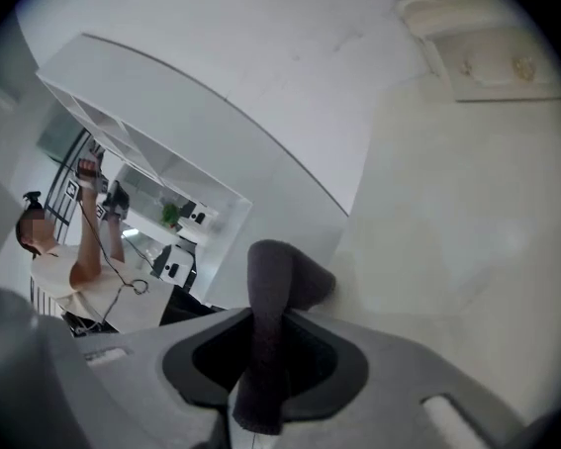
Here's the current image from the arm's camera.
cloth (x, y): (x=270, y=296)
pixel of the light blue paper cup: can't see any light blue paper cup
